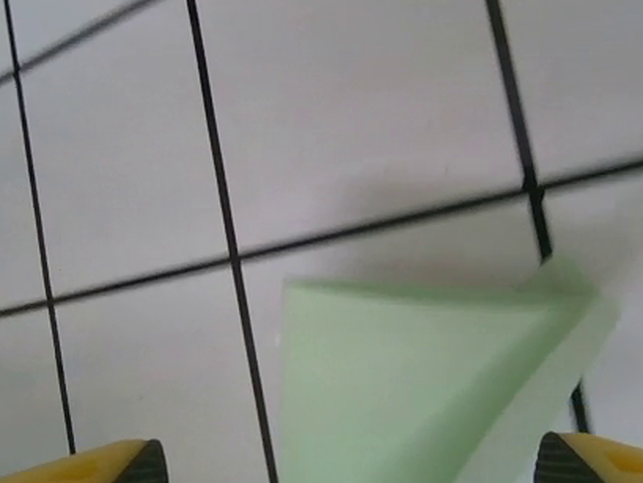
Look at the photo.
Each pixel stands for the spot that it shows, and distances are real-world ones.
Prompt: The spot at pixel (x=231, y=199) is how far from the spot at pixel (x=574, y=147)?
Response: Approximately 0.109 m

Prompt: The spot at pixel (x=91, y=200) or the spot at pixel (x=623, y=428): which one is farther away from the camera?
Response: The spot at pixel (x=91, y=200)

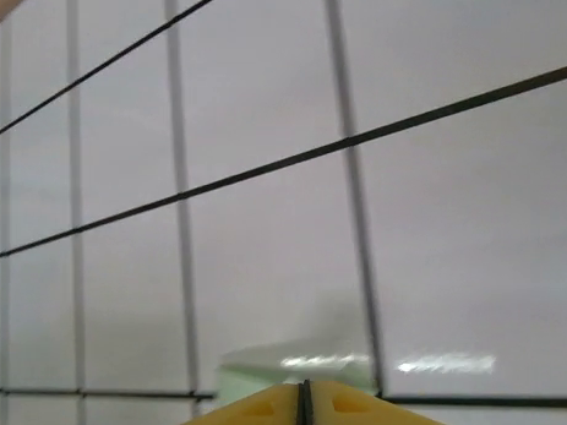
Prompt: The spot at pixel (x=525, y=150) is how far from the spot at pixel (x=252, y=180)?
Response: Approximately 0.115 m

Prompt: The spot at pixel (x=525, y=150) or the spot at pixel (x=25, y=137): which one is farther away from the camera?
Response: The spot at pixel (x=25, y=137)

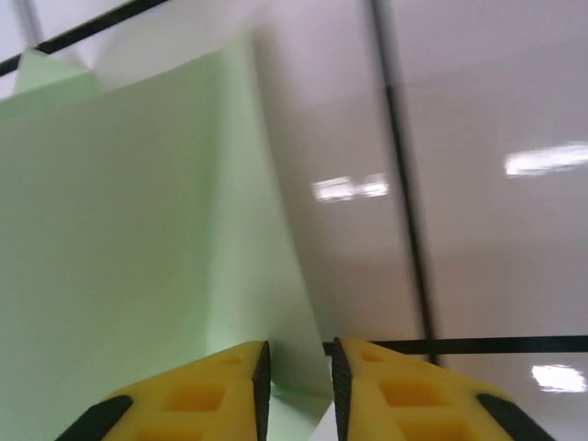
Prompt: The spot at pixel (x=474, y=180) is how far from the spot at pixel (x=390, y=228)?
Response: Approximately 0.021 m

